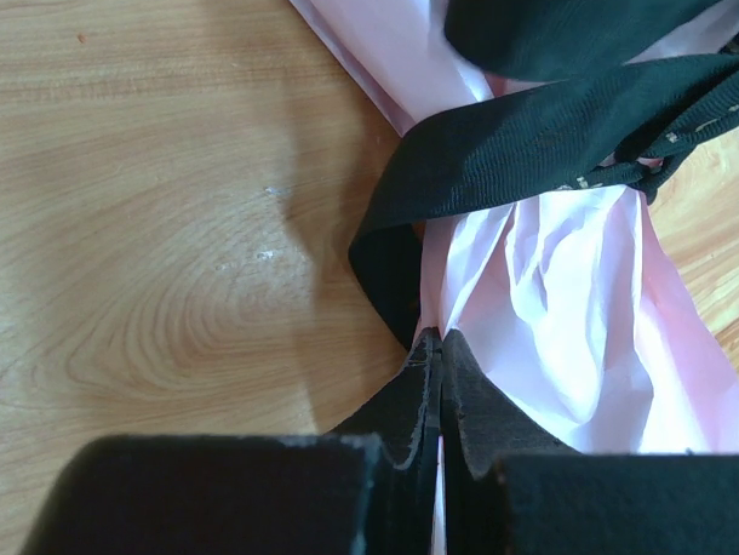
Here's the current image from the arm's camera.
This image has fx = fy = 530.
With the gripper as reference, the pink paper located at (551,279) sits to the right.
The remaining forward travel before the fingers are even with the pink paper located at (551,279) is 0.011 m.
